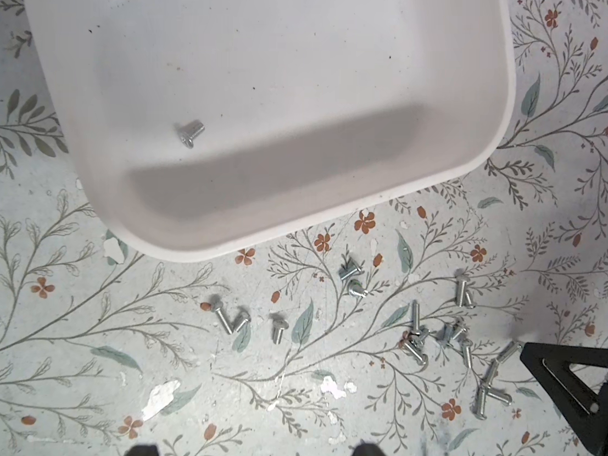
<question>Check whether the distance from the camera to the storage box located at (302, 42) is below 60 cm. Return a boolean.</question>
<answer>true</answer>
<question>I want to know how far pixel (273, 262) is from the storage box located at (302, 42). Reply in plain English.</question>
<answer>Going straight from pixel (273, 262) to the storage box located at (302, 42) covers 13.7 cm.</answer>
<question>Is pixel (184, 333) nearer to the camera than pixel (539, 305), or the other way round? Reply in plain English.</question>
<answer>Between pixel (539, 305) and pixel (184, 333), the one more in the foreground is pixel (184, 333).</answer>
<question>camera to pixel (273, 262) distance pls
Reply in plain English.</question>
<answer>The picture puts pixel (273, 262) at a depth of 25.5 cm.</answer>
<question>If I'm looking through this camera, how far away is pixel (273, 124)? Reply in plain English.</question>
<answer>The range from the camera to pixel (273, 124) is 24.8 cm.</answer>
<question>At what distance from the camera does pixel (397, 59) appear? Reply in plain English.</question>
<answer>From where the picture was taken, pixel (397, 59) is about 27.4 cm away.</answer>
